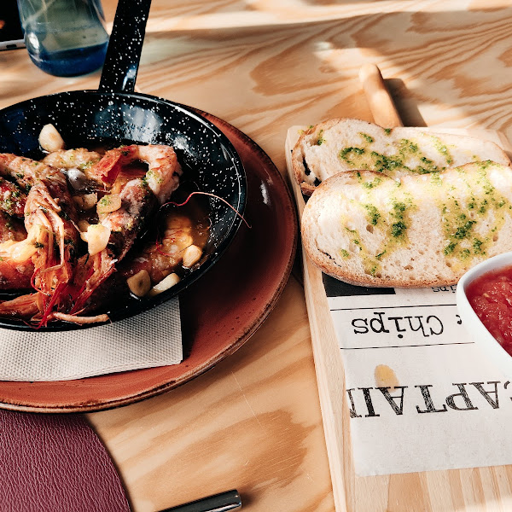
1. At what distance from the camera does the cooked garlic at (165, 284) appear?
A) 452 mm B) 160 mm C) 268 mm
A
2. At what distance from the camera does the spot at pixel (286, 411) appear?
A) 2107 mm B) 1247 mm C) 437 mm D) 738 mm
C
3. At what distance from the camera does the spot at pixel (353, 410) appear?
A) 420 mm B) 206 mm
A
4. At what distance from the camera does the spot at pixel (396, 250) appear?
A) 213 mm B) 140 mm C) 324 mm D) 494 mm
D
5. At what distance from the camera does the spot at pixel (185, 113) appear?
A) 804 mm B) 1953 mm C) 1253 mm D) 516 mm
D
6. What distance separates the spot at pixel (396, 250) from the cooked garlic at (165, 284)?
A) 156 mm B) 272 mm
A
